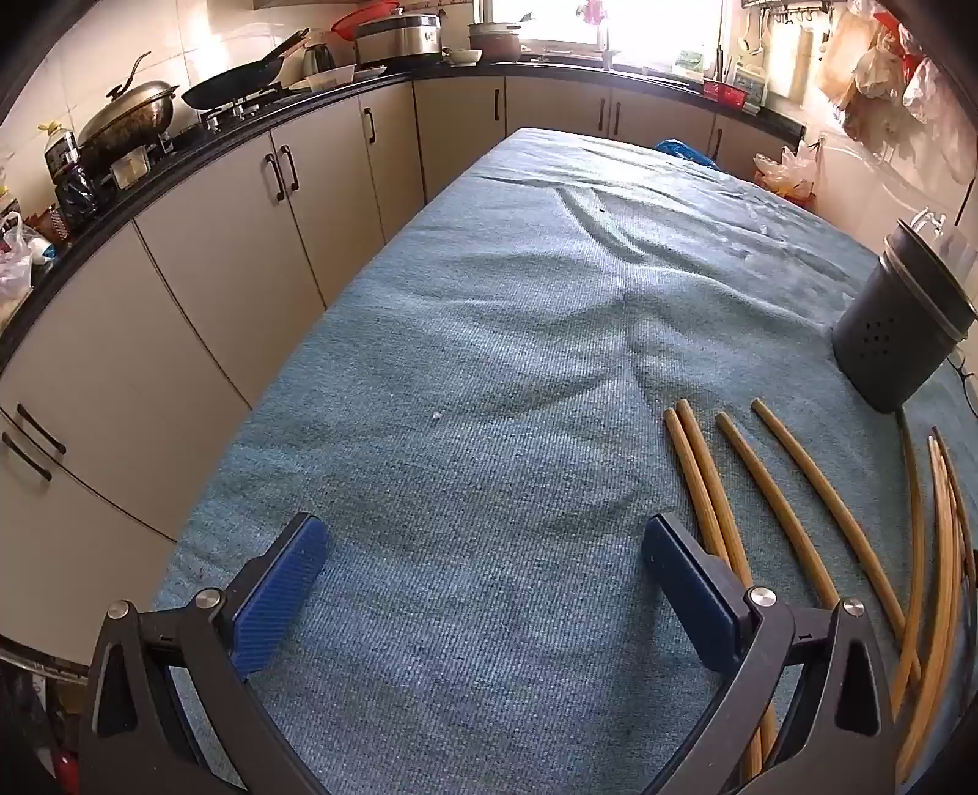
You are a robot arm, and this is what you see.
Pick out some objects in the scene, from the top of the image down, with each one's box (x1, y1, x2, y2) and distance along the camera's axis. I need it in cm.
- wooden chopstick: [676, 399, 777, 759], 9.7 cm
- wooden chopstick: [664, 409, 763, 782], 10.1 cm

